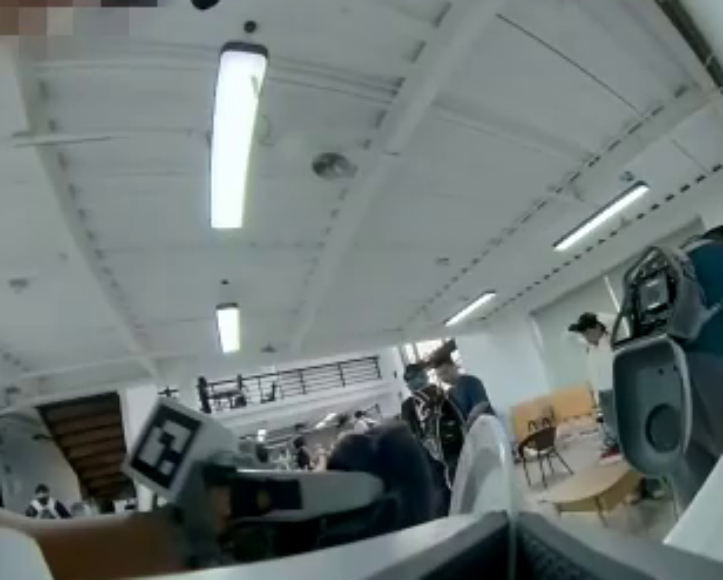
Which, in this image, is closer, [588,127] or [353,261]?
[588,127]

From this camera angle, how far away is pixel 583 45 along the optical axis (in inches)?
66.22

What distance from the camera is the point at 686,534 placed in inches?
12.63

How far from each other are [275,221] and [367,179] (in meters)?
0.925

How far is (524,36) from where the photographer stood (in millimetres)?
1677

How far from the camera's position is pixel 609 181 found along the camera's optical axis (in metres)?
2.678

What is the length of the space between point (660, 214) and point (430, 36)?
3.900m

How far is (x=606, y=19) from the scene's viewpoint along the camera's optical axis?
1494 mm

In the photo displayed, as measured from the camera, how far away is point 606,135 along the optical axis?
2.412 meters

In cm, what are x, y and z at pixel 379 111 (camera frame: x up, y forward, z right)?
(109.3, 216.9, 5.3)

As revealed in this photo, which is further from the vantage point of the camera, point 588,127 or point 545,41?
point 588,127

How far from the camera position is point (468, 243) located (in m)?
3.899

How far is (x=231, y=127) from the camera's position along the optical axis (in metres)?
1.702

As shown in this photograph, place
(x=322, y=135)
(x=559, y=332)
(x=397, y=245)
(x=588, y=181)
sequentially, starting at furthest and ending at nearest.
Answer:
(x=559, y=332)
(x=397, y=245)
(x=588, y=181)
(x=322, y=135)

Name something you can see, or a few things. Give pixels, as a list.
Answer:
- plate (473, 456)

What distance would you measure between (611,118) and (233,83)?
2.605 metres

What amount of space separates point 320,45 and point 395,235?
2.024 meters

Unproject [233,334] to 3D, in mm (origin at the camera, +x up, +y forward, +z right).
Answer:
(-440, 3923, -1354)
